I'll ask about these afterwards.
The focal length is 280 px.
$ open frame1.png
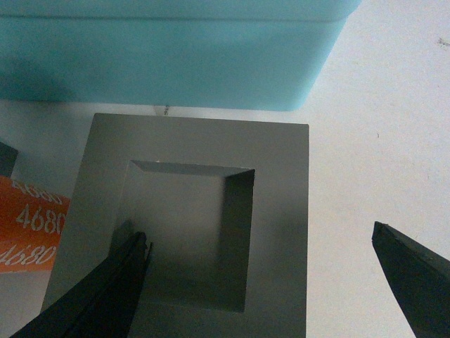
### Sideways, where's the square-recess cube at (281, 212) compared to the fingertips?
Right: 1.2 centimetres.

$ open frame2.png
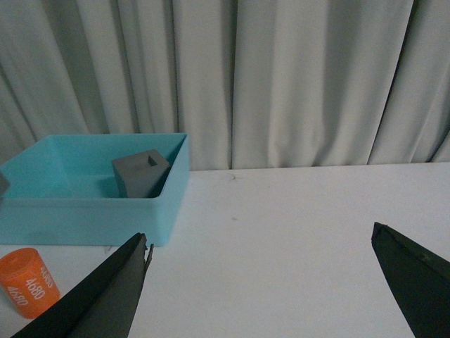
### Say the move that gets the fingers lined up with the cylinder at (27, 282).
Left: 24.2 centimetres; down: 20.8 centimetres.

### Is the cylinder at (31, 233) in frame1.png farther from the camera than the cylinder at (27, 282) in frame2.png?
Nope.

